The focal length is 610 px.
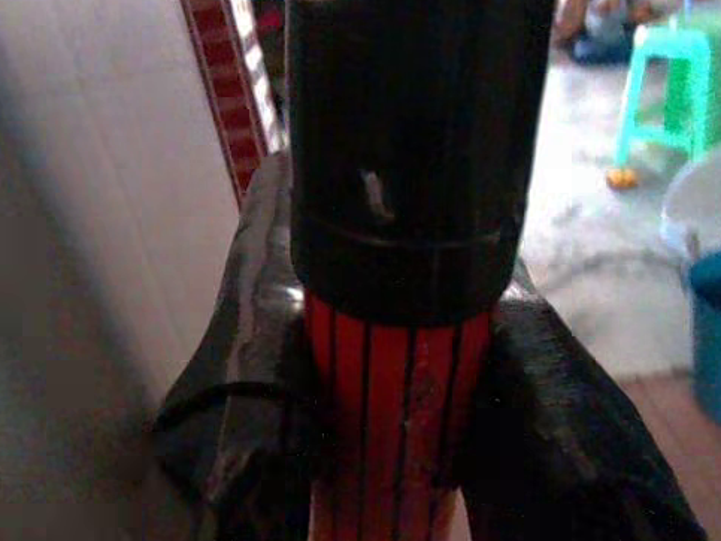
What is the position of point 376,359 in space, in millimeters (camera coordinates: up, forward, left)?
(-9, 62, -2)

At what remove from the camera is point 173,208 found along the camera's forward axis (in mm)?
980

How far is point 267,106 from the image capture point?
3.166ft

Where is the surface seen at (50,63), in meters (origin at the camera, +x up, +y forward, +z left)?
(0.306, 0.868, 0.459)

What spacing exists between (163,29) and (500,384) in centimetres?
90.6

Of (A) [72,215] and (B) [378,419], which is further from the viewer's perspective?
(A) [72,215]

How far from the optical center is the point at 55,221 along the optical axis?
0.97 meters

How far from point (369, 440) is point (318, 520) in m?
0.03

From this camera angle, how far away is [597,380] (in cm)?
6.5

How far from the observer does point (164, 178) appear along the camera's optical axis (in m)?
0.95

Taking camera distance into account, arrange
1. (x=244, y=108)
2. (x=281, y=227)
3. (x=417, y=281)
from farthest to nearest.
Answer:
(x=244, y=108) > (x=281, y=227) > (x=417, y=281)

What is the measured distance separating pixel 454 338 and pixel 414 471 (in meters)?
0.02

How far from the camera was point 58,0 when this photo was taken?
0.83 m

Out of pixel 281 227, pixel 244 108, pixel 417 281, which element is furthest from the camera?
pixel 244 108

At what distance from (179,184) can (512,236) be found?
37.84 inches

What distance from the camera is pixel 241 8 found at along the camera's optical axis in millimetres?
892

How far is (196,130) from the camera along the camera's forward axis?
91.7cm

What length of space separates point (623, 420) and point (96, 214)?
103.5 centimetres

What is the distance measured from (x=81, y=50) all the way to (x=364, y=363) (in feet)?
3.13

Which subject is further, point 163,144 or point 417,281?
point 163,144

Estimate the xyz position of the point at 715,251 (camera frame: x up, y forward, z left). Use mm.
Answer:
(34, 1077, -615)

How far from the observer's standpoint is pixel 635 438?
60 millimetres

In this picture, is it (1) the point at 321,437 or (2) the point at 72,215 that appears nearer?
(1) the point at 321,437
